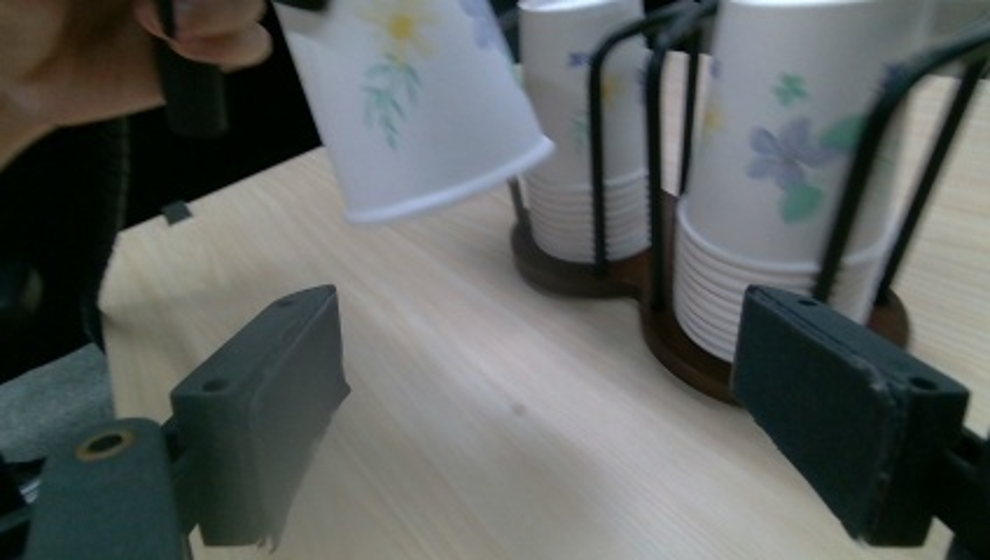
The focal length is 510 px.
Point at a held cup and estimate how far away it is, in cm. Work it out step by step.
Position in the image: (407, 94)
Endpoints: (316, 119), (508, 52)
Apparent size = √((508 - 316)² + (119 - 52)²) = 203 px
Real size ≈ 5.7 cm
Distance from the camera = focal length · real size / apparent size = 510 · 5.7 / 203 = 14.3 cm
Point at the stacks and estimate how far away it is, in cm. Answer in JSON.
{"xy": [781, 176], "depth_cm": 15.5}
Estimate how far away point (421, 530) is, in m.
0.19
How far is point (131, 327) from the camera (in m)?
0.32
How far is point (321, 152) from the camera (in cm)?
50.4
